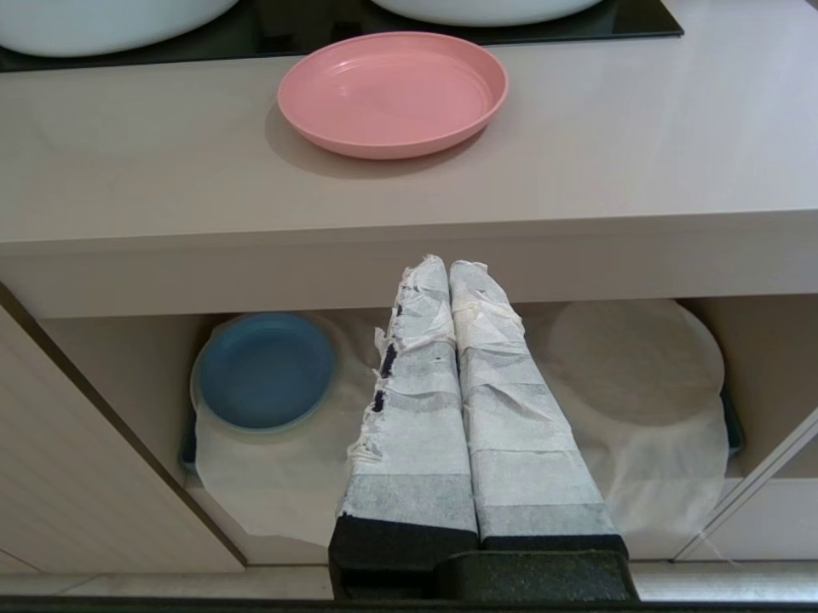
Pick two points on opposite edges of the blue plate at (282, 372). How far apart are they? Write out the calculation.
Real span ~ 19.9 cm
Edge pixels: (200, 372), (334, 372)
Span in pixels = 334 - 200 = 134 px
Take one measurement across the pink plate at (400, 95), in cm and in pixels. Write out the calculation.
Real span ~ 19.6 cm
Edge pixels: (279, 95), (504, 95)
Span in pixels = 504 - 279 = 225 px
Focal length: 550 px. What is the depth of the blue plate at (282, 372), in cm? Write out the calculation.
Distance from the camera = focal length * real span / span in pixels = 550 * 19.9 / 134 = 81.7 cm
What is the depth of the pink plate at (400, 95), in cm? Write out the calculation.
Distance from the camera = focal length * real span / span in pixels = 550 * 19.6 / 225 = 47.9 cm
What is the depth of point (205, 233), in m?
0.41
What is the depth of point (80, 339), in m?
0.57
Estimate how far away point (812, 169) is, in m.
0.42
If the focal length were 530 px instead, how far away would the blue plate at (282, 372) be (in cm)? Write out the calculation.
Distance from the camera = focal length * real span / span in pixels = 530 * 19.9 / 134 = 78.7 cm
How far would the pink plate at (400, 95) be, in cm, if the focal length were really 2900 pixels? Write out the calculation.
Distance from the camera = focal length * real span / span in pixels = 2900 * 19.6 / 225 = 252.6 cm
